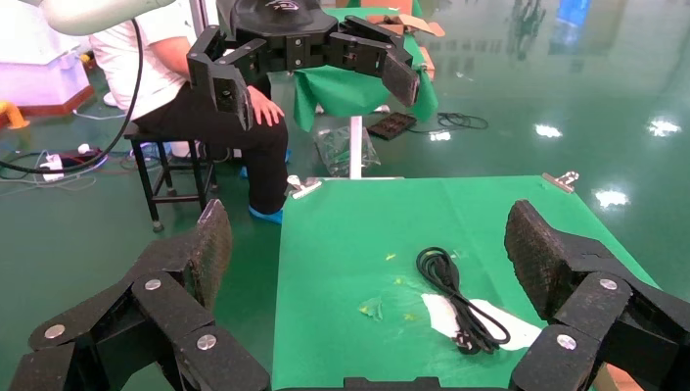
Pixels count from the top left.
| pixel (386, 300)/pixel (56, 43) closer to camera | Pixel (386, 300) |
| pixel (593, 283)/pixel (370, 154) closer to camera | Pixel (593, 283) |
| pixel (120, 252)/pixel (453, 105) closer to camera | Pixel (120, 252) |
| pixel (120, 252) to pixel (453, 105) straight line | 2.25 metres |
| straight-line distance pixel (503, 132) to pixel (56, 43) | 2.96 metres |
